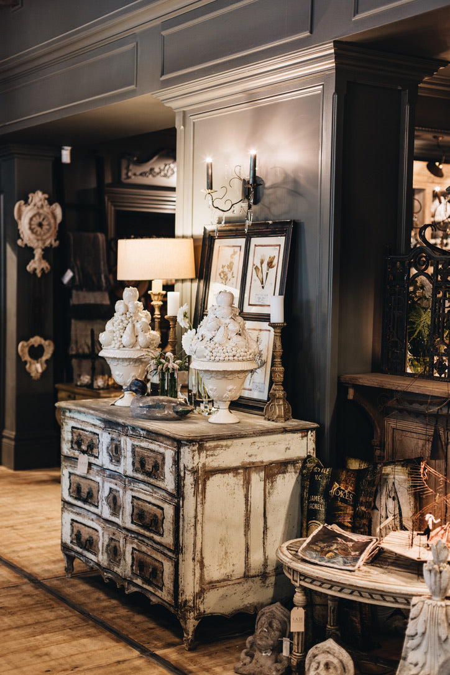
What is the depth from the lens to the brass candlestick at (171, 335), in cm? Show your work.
Opposite edges: (171, 315), (170, 352)
Physical span across the line of sight ≈ 20.1 cm
Span in pixels = √((171 - 170)² + (352 - 315)²) = 37 px
Focal length ≈ 830 px
Depth = focal length × physical span / span in pixels = 830 × 20.1 / 37 = 450.9 cm
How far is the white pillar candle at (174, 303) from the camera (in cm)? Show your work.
Opposite edges: (173, 291), (173, 316)
Physical span across the line of sight ≈ 13.4 cm
Span in pixels = 316 - 291 = 25 px
Depth = focal length × physical span / span in pixels = 830 × 13.4 / 25 = 444.9 cm
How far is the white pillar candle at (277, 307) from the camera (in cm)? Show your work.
Opposite edges: (276, 295), (277, 323)
Physical span across the line of sight ≈ 12.4 cm
Span in pixels = √((277 - 276)² + (323 - 295)²) = 28 px
Depth = focal length × physical span / span in pixels = 830 × 12.4 / 28 = 367.6 cm
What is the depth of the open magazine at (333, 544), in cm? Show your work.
Opposite edges: (306, 538), (367, 557)
Physical span across the line of sight ≈ 24.3 cm
Span in pixels = √((367 - 306)² + (557 - 538)²) = 64 px
Depth = focal length × physical span / span in pixels = 830 × 24.3 / 64 = 315.1 cm
